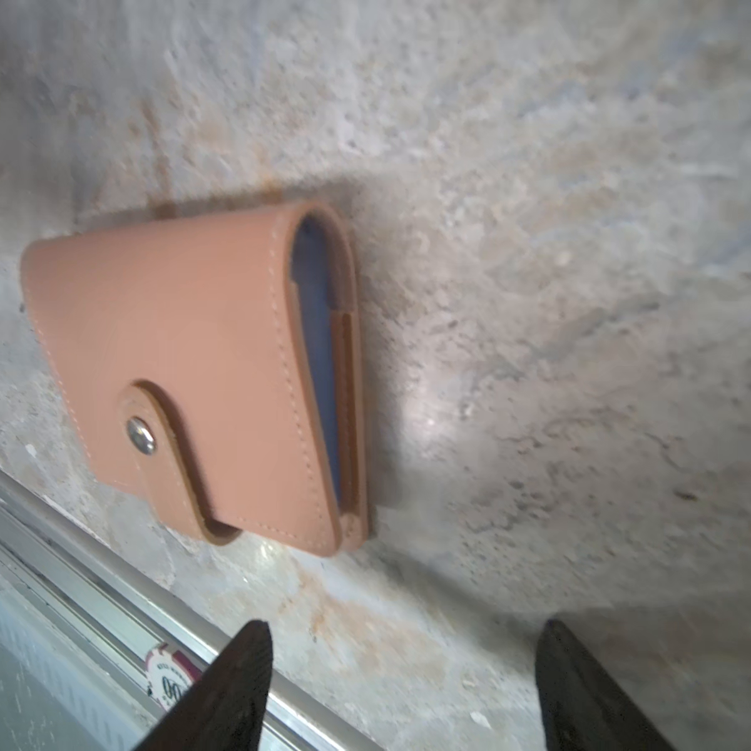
Q: Are the gripper fingertips closer than 9 centimetres to the card holder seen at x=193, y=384? Answer yes or no.
A: yes
